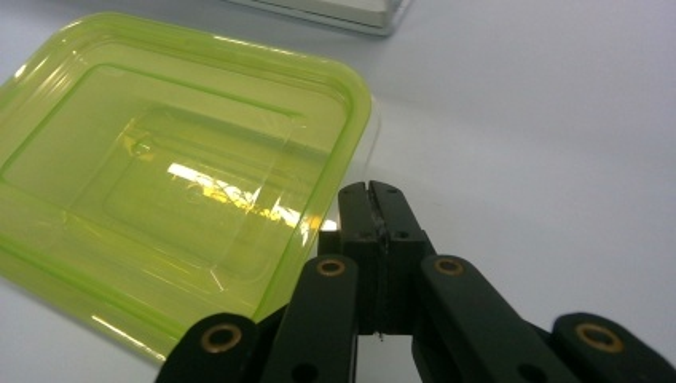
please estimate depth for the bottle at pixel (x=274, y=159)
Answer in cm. The camera can't see the bottle from here.
Estimate the distance that separates the spot at (x=456, y=192) and the spot at (x=200, y=297). Answer in cm. Measured point to point, the spot at (x=456, y=192) and the spot at (x=200, y=297) are 12.3 cm apart.
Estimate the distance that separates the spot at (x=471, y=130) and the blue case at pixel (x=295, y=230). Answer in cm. The camera can't see the blue case from here.
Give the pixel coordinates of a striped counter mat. I can't see the striped counter mat here.
Find the distance between the spot at (x=273, y=114) and the camera. Answer in cm. The range from the camera to the spot at (x=273, y=114) is 19.2 cm.
